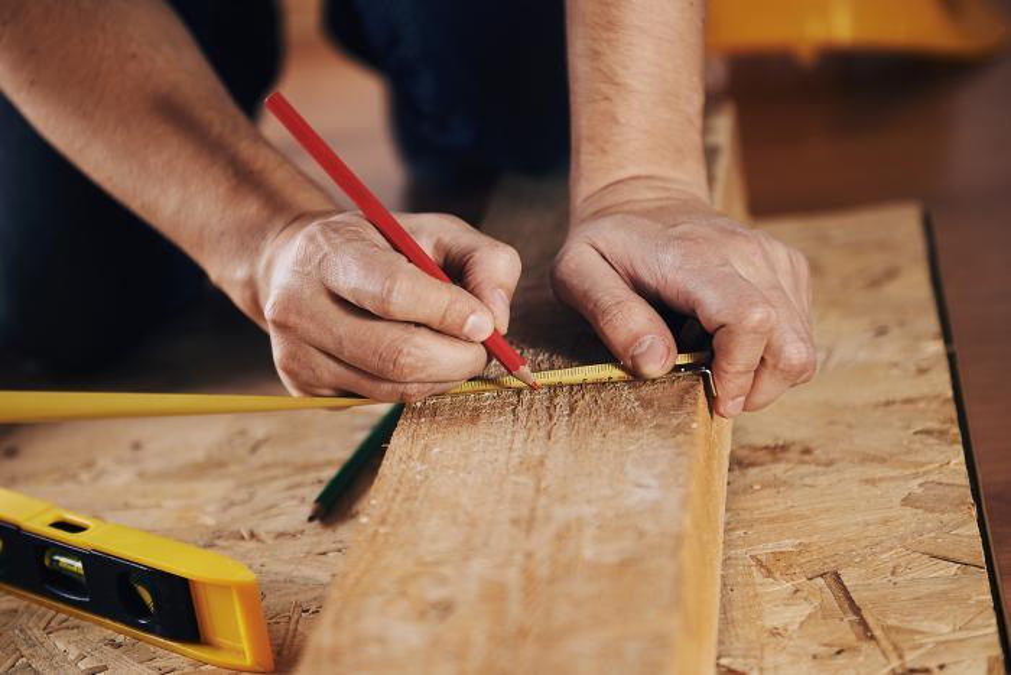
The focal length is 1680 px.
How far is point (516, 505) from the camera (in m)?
0.591
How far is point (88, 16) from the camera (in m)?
0.755
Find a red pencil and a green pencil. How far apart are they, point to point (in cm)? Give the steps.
Red pencil: at (382, 218), depth: about 63.0 cm
Green pencil: at (356, 463), depth: about 72.9 cm
Difference in the image plane: about 10.1 cm
Depth difference = 72.9 - 63.0 = 9.9 cm
Distance = sqrt(difference in the image plane^2 + depth difference^2) = sqrt(10.1^2 + 9.9^2) = 14.1 cm
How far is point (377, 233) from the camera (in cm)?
64.9
